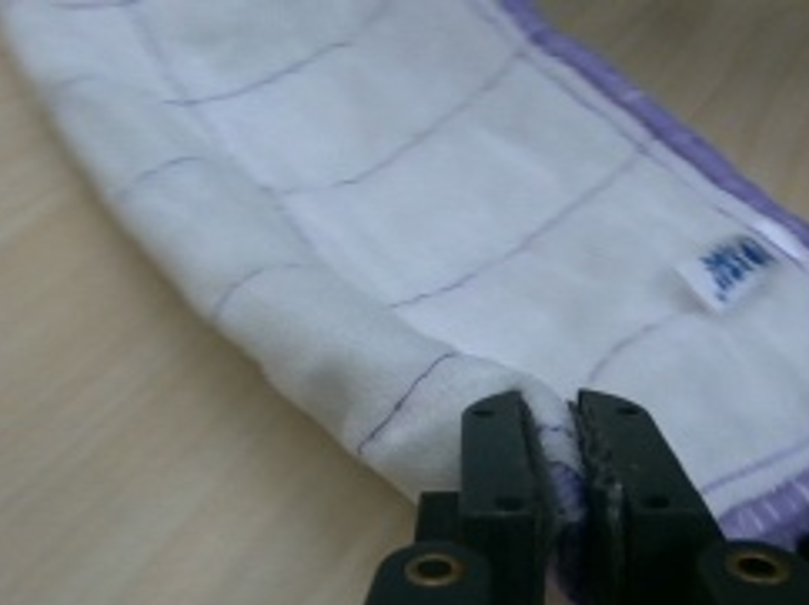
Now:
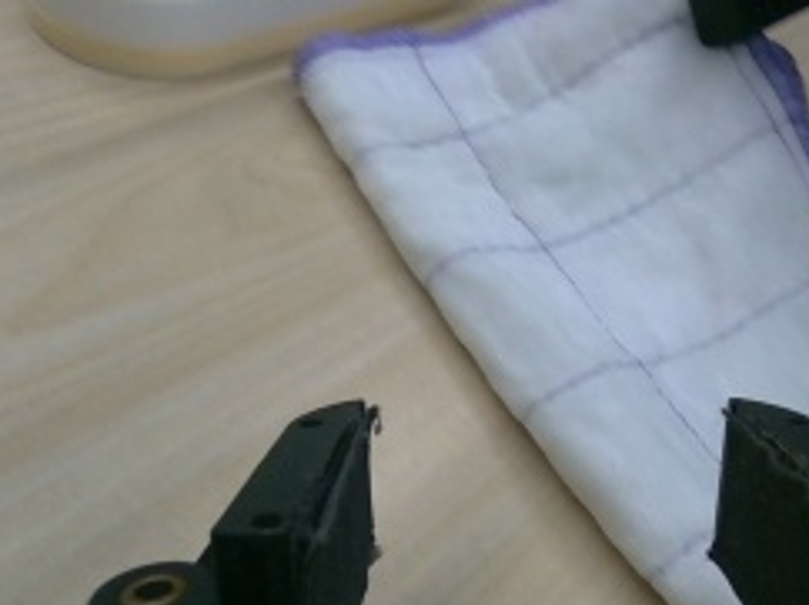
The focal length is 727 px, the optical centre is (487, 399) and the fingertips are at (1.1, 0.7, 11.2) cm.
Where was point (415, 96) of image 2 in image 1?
out of view
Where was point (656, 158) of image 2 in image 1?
[318, 13]
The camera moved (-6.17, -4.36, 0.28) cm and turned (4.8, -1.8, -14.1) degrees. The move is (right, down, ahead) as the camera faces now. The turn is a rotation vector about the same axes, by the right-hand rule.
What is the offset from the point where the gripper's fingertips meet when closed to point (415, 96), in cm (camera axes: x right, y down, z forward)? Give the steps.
Match in image 1: out of view, so can't triangulate
Depth ≈ 21.5 cm
Right of the camera = (x - centre x) × depth / focal length = (415 - 487) × 21.5 / 727 = -2.1 cm
Down from the camera = (y - centre y) × depth / focal length = (96 - 399) × 21.5 / 727 = -9.0 cm
Offset = (right, down, depth) - fingertips = (-2.1, -9.0, 21.5) - (1.1, 0.7, 11.2) = (-3.2, -9.7, 10.3) cm
Would the fingertips close on that exact spot? no
